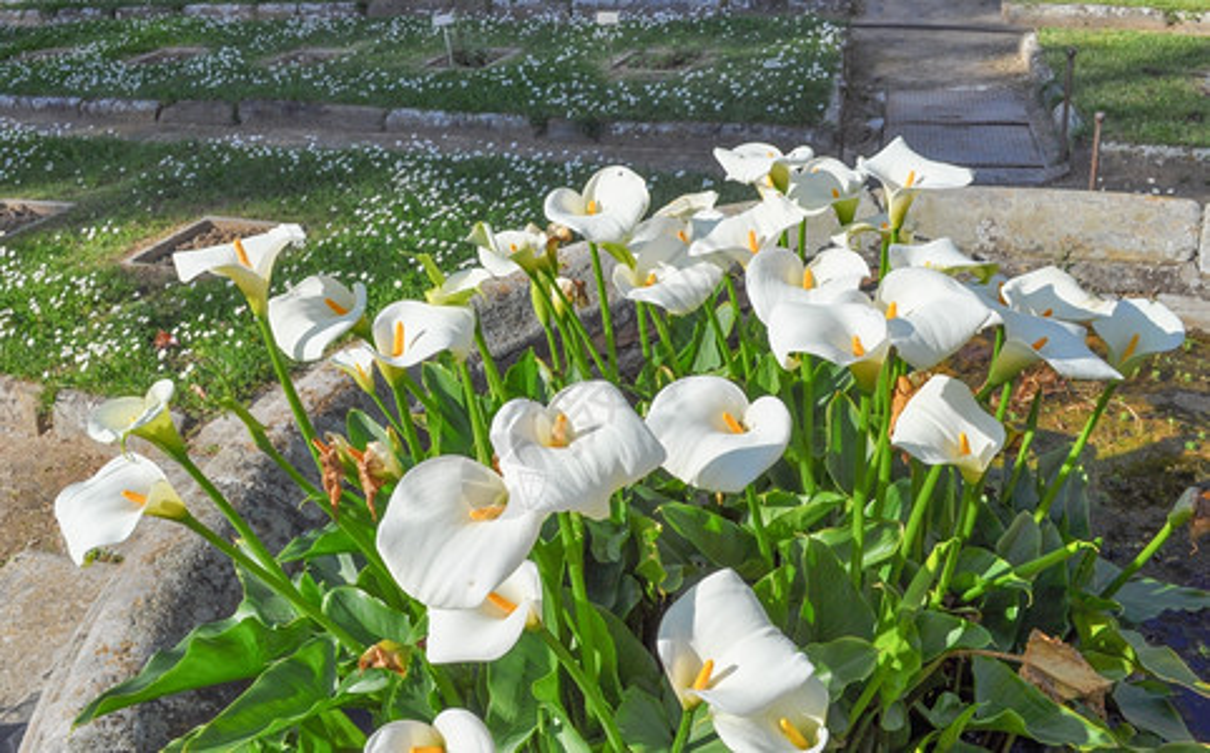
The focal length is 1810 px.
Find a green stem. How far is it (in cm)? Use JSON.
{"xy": [272, 583], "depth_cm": 145.6}
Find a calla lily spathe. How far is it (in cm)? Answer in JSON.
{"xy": [573, 448], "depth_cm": 123.0}
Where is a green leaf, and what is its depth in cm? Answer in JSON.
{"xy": [204, 661], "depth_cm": 147.9}
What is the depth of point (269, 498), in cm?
180.5
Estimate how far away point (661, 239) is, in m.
1.669
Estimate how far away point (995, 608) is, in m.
1.624
